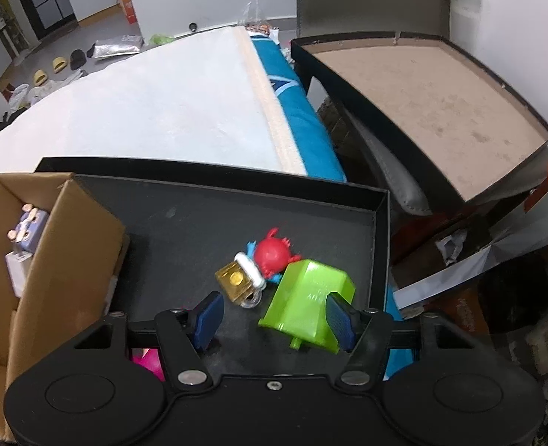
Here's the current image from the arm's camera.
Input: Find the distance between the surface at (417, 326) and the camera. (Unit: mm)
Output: 80 millimetres
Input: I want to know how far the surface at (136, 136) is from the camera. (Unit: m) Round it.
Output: 0.30 metres
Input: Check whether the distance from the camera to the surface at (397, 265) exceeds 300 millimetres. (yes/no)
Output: yes
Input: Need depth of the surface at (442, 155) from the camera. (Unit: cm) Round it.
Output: 29 centimetres
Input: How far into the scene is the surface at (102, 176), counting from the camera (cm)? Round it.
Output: 27 centimetres
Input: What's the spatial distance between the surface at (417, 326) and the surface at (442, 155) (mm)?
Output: 284 millimetres
